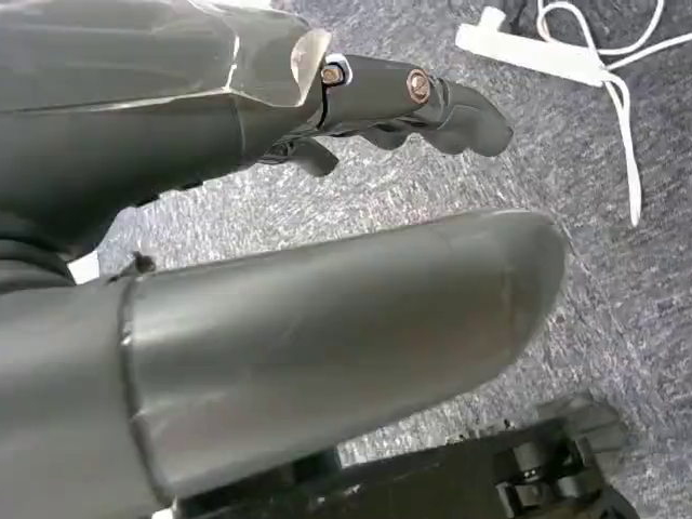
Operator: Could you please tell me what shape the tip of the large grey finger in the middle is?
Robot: The tip of the large grey finger is rounded.
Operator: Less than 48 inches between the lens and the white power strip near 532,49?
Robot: Yep
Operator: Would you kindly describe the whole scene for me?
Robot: The view is filled largely by dark grey robotic fingers and hand parts reaching in from the left. Behind them is a speckled grey carpeted floor, with a white object and white cords in the upper right. Some black mechanical parts are visible along the bottom.
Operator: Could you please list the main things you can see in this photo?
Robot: I can see dark robotic hand parts, a white bar-shaped object with white cords, black mechanical parts and a grey carpet.
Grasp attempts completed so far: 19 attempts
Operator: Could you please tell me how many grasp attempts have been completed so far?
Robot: 19 attempts
